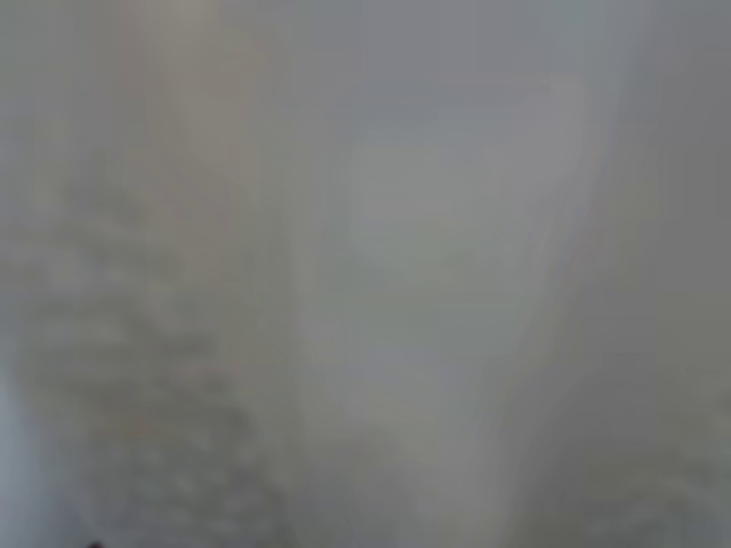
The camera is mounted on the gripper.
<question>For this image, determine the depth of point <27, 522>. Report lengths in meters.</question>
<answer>It's 0.079 m away.</answer>
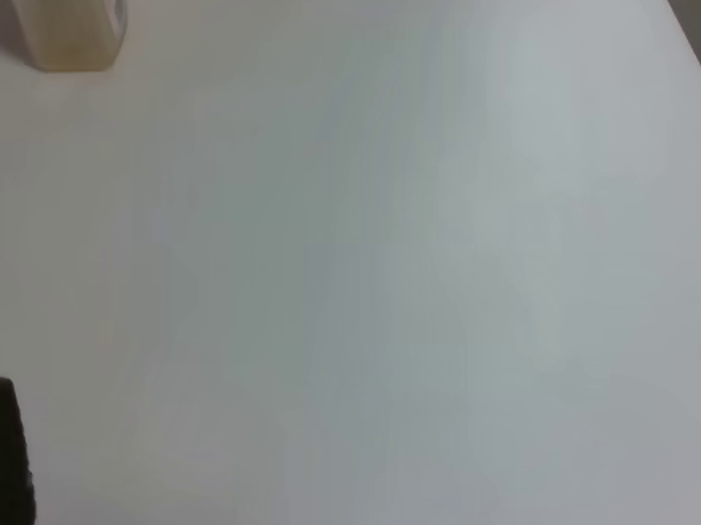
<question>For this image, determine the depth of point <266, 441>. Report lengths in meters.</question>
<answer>It's 0.358 m away.</answer>
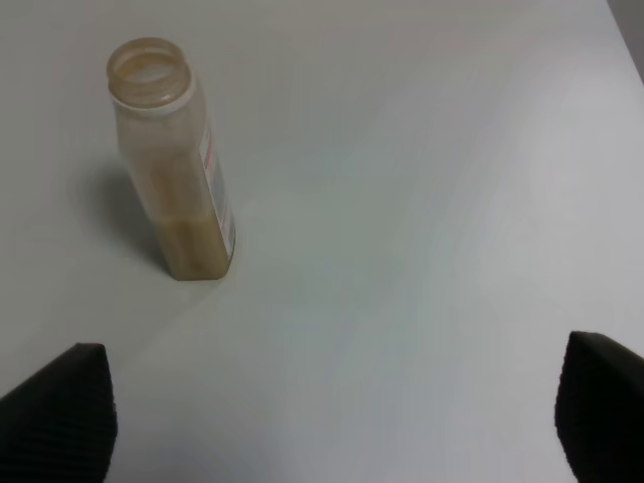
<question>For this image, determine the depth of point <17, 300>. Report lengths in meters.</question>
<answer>It's 0.395 m away.</answer>
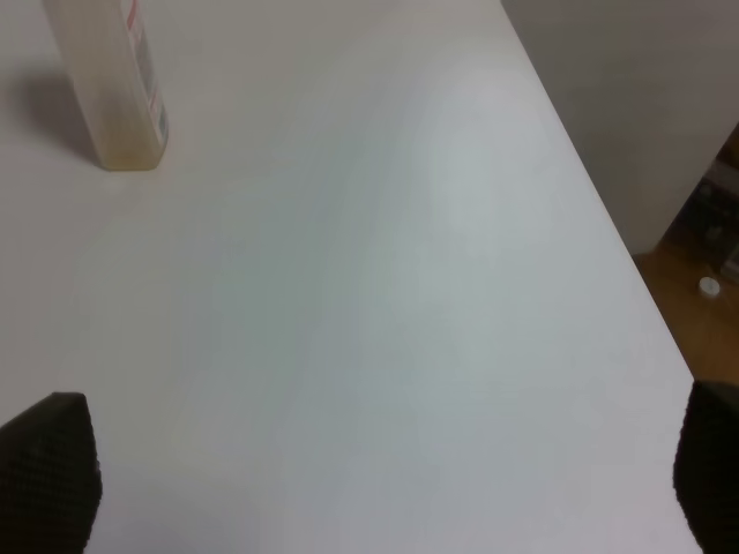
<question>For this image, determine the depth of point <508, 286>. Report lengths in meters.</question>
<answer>It's 0.430 m away.</answer>
